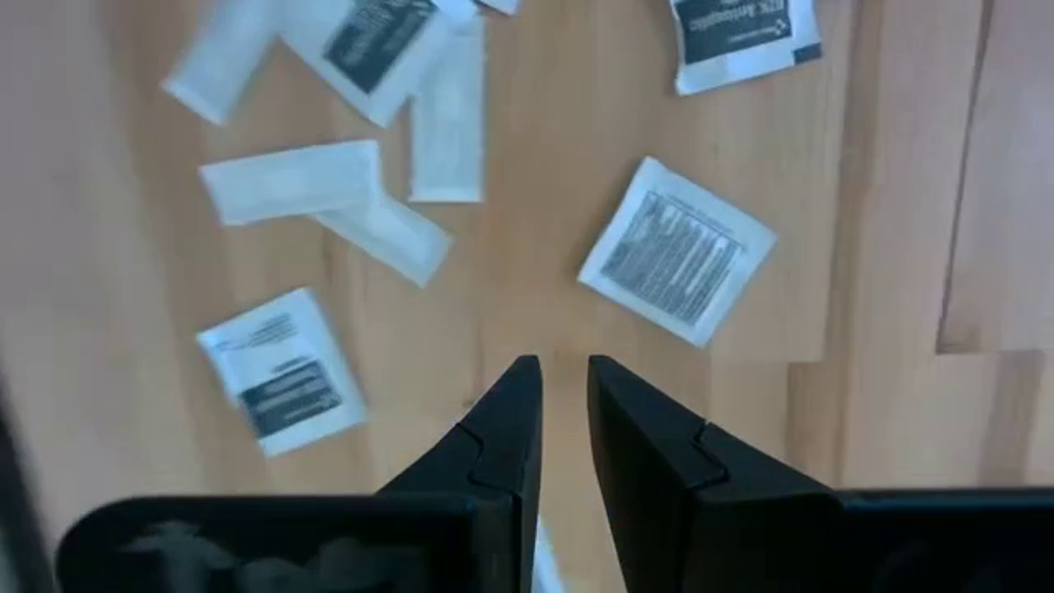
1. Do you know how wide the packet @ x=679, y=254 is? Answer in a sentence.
The packet @ x=679, y=254 measures 55 millimetres across.
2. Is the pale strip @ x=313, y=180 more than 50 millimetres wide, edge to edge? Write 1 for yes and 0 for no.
0
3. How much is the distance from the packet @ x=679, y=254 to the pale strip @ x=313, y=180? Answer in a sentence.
The straight-line distance between the packet @ x=679, y=254 and the pale strip @ x=313, y=180 is 133 millimetres.
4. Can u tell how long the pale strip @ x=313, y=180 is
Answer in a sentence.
Measured along its longest side, the pale strip @ x=313, y=180 is about 61 millimetres.
